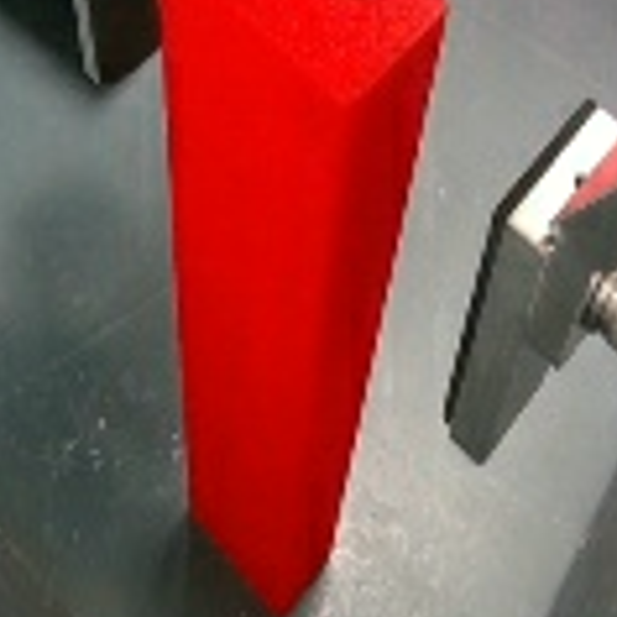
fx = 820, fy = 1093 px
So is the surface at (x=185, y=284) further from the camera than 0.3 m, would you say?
No
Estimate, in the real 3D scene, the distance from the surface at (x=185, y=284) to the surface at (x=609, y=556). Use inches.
I get 5.4 in.
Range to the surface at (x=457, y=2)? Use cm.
Estimated at 35.1 cm.
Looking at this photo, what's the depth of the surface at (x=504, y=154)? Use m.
Depth: 0.314 m.
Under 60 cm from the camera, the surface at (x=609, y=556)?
Yes
